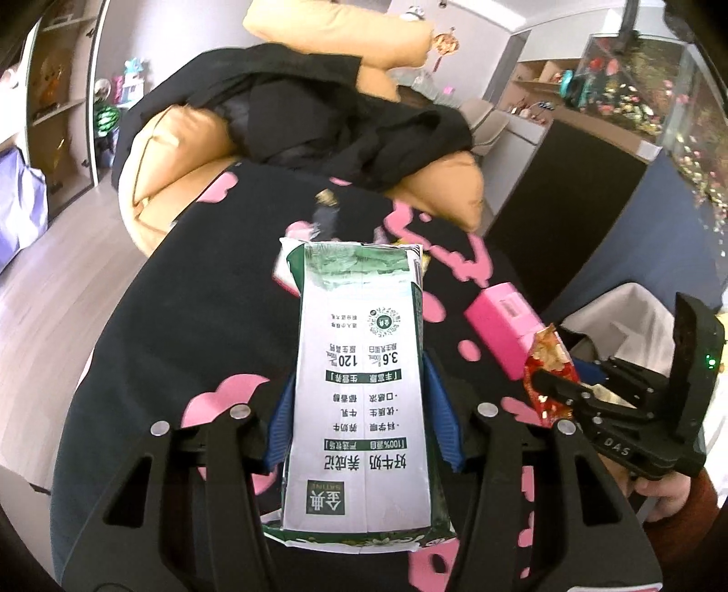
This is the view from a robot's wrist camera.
is the camera less than 20 cm away from the milk carton yes
So which is further, point (x=557, y=242) or point (x=195, y=154)? point (x=557, y=242)
